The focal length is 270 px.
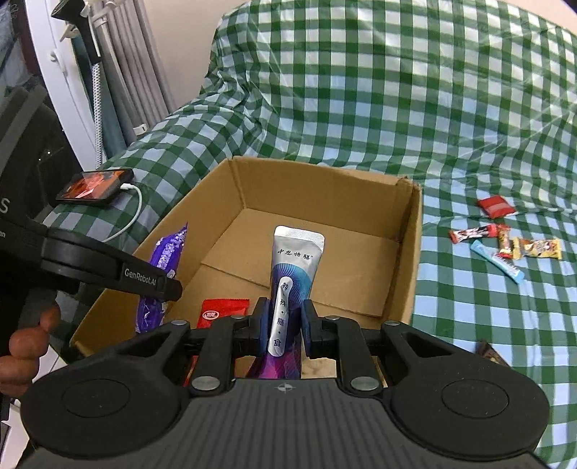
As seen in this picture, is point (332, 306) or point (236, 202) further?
point (236, 202)

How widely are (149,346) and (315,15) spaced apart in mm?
665

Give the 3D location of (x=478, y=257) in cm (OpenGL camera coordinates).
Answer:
(30.6, -2.6, -34.9)

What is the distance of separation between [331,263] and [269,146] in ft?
1.16

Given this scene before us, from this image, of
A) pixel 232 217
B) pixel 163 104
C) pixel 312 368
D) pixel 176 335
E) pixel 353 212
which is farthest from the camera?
pixel 163 104

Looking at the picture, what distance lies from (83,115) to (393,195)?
111.5 cm

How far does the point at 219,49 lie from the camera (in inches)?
21.88

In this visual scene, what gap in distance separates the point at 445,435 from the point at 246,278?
334mm

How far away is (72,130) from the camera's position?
74.8cm

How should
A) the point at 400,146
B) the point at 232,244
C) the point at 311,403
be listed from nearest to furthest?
the point at 311,403 < the point at 232,244 < the point at 400,146

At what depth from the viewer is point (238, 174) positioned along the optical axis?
413 millimetres

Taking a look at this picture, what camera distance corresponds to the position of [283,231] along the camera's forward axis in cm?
13.4

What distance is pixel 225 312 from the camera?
0.31 m

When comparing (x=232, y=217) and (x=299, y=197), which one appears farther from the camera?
(x=232, y=217)

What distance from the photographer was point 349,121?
1.819 feet

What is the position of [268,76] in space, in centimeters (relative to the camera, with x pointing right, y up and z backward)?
(-4.2, 38.8, -55.2)

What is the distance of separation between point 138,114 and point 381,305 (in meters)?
0.86

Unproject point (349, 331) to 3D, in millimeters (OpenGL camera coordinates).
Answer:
(22, -31, -88)

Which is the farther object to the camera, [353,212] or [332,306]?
[353,212]

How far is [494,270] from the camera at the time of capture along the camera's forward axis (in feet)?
1.07

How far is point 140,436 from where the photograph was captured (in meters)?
0.04

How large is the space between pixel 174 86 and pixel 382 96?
0.81 m

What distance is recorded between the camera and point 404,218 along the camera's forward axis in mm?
332
